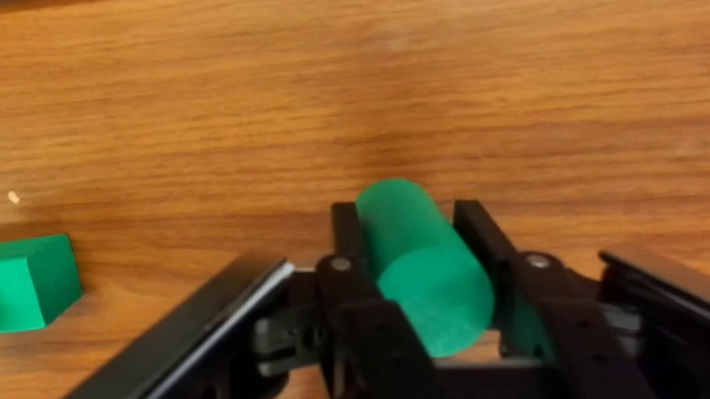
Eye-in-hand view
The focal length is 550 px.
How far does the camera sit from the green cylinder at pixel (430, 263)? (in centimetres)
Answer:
13.6 centimetres.
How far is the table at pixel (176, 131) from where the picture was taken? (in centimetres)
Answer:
20.7 centimetres.
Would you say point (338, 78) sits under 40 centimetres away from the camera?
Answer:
Yes.
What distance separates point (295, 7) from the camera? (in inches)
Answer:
7.6 inches.
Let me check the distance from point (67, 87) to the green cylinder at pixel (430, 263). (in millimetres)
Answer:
157 millimetres.
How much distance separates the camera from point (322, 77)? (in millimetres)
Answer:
199 millimetres.
